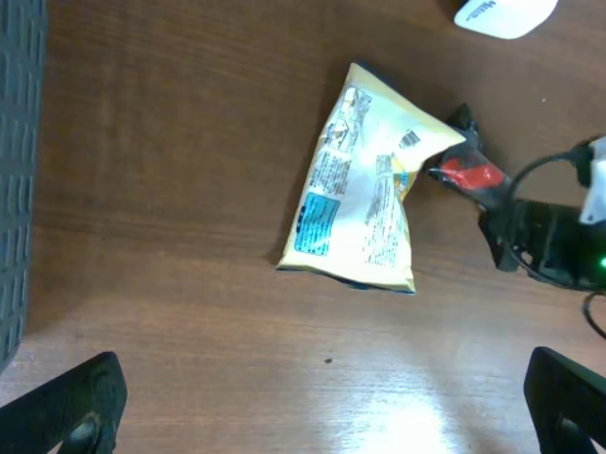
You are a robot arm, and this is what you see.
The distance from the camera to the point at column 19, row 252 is 341mm.
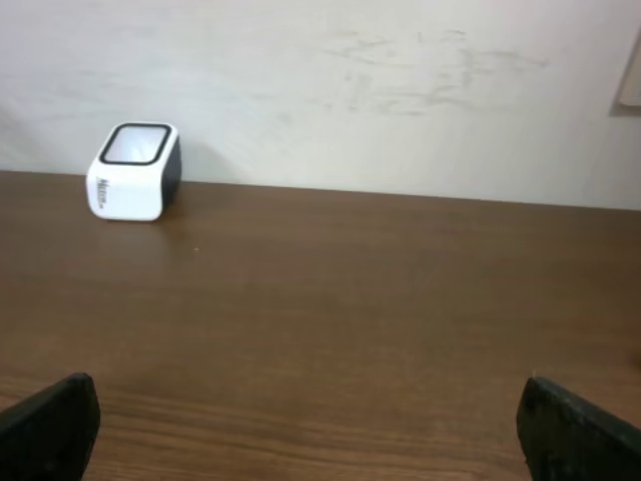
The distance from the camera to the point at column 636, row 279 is 458mm.
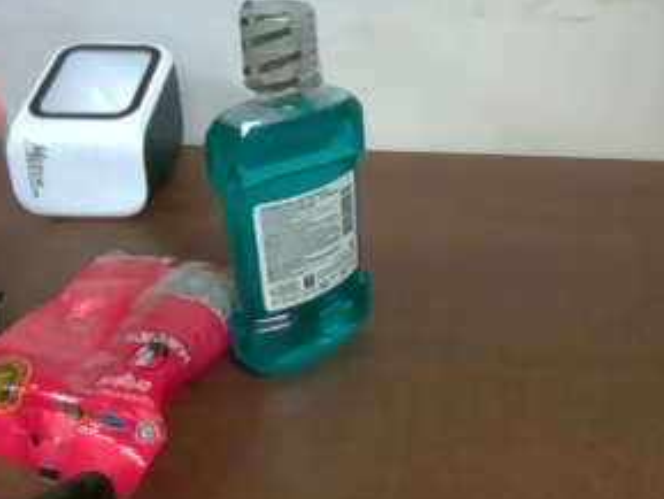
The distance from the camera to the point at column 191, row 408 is 372mm.
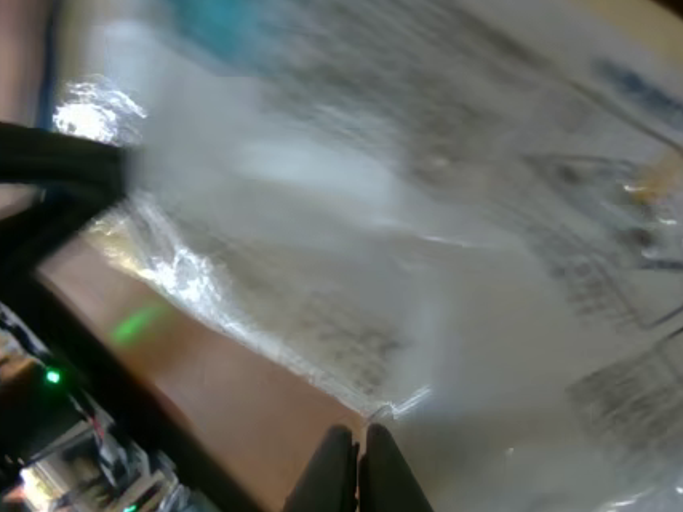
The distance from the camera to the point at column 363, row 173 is 124mm.
